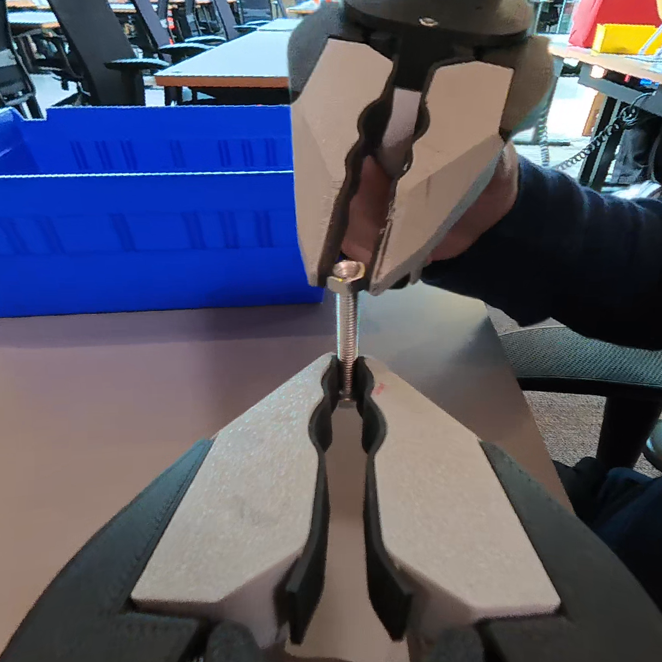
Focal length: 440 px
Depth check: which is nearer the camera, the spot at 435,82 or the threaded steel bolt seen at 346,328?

the threaded steel bolt seen at 346,328

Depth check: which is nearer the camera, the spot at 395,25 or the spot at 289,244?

the spot at 395,25

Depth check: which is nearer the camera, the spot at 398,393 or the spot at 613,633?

the spot at 613,633

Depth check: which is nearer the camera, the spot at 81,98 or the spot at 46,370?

the spot at 46,370

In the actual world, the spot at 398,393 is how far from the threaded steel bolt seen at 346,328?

about 2.7 cm

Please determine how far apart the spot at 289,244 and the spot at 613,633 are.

about 29.9 cm

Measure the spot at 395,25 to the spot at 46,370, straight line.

about 27.9 cm

